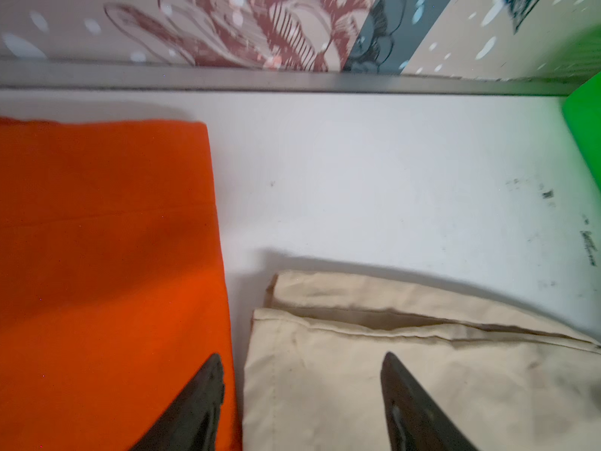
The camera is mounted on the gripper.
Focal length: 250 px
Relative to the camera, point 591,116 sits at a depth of 36.2 centimetres.
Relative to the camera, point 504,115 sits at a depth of 34.7 centimetres.
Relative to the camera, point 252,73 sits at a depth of 25.4 centimetres.
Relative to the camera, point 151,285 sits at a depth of 15.2 centimetres.
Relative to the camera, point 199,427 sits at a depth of 7.7 centimetres.
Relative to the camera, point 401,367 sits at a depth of 8.4 centimetres.
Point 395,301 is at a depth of 21.6 centimetres.
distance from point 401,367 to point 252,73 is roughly 26.6 centimetres
